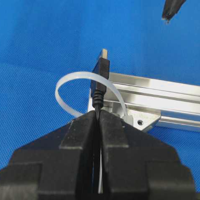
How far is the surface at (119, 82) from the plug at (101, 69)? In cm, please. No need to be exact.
around 5 cm
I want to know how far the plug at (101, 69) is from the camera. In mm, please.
around 169 mm
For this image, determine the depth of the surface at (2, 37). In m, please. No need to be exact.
around 0.27 m
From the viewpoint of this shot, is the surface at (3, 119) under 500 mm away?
yep
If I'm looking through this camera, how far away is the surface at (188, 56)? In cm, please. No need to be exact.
around 29 cm
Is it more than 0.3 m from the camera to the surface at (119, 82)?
nope
